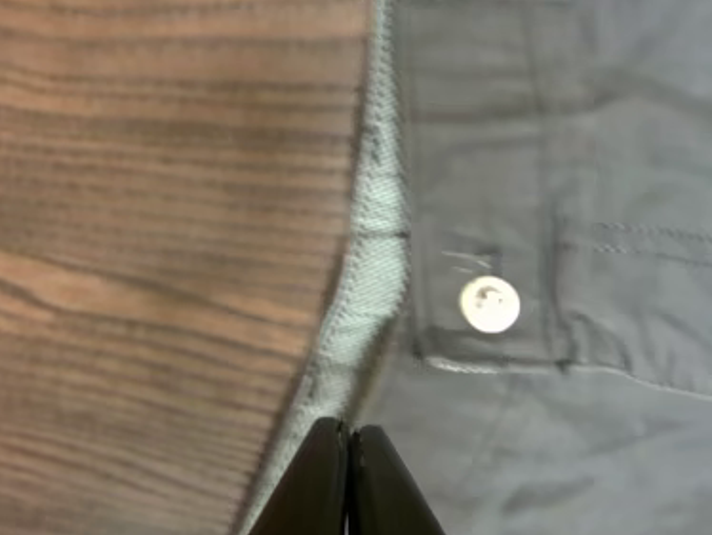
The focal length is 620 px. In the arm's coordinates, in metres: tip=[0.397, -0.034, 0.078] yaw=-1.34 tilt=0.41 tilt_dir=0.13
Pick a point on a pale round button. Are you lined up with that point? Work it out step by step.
Pale round button: at (488, 296)
Going straight down, the gripper lands at: (336, 334)
Offset right in the image ≈ 0.044 m
Offset up in the image ≈ 0.011 m
Image right, in the arm's axes = (cos(yaw), sin(yaw)) = (cos(-1.34), sin(-1.34)) = (0.229, -0.973)
Image up, in the arm's axes = (-sin(yaw), cos(yaw)) = (0.973, 0.229)
Move = offset right * image right + offset up * image up = 0.044 * (0.229, -0.973) + 0.011 * (0.973, 0.229) = (0.021, -0.040) m
New position = tip + move = (0.397, -0.034) + (0.021, -0.040) = (0.418, -0.074) m
Length of the move = sqrt(0.021^2 + (-0.040)^2) = 0.045 m
Lined up (within 0.02 m)? 0.045 >= 0.02, so no
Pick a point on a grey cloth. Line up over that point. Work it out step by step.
Grey cloth: at (674, 48)
Going straight down, the gripper lands at: (336, 334)
Offset right in the image ≈ 0.098 m
Offset up in the image ≈ 0.084 m
Image right, in the arm's axes = (cos(yaw), sin(yaw)) = (cos(-1.34), sin(-1.34)) = (0.229, -0.973)
Image up, in the arm's axes = (-sin(yaw), cos(yaw)) = (0.973, 0.229)
Move = offset right * image right + offset up * image up = 0.098 * (0.229, -0.973) + 0.084 * (0.973, 0.229) = (0.104, -0.076) m
New position = tip + move = (0.397, -0.034) + (0.104, -0.076) = (0.501, -0.110) m
Length of the move = sqrt(0.104^2 + (-0.076)^2) = 0.129 m
Already lined up (within 0.02 m)? 0.129 >= 0.02, so no
